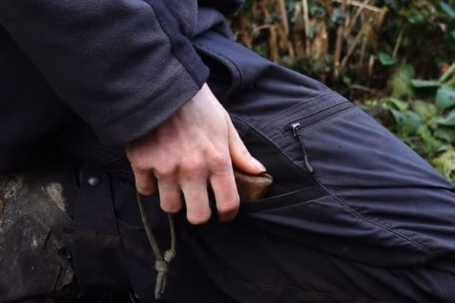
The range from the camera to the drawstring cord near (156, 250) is 1.28m.
